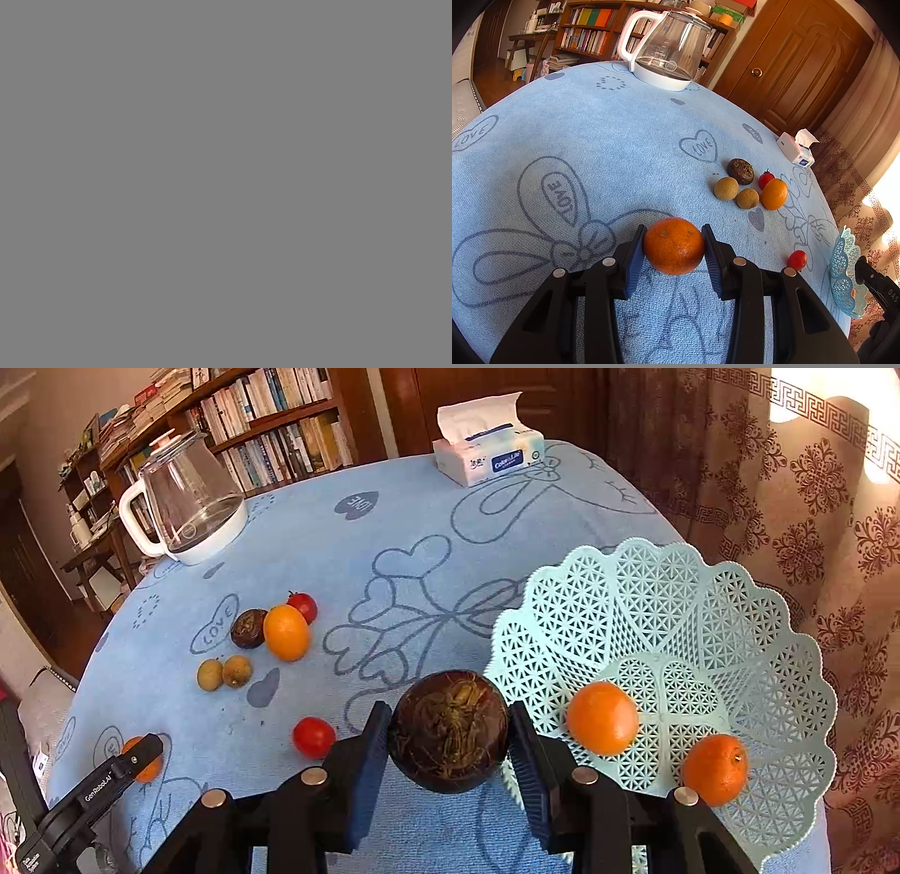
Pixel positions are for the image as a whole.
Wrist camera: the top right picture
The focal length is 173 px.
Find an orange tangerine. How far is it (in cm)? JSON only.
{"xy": [674, 246], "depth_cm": 9.2}
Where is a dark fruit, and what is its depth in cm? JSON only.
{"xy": [740, 171], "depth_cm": 21.4}
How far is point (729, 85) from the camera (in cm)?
105.1
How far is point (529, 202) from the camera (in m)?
0.093
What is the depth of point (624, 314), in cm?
8.1
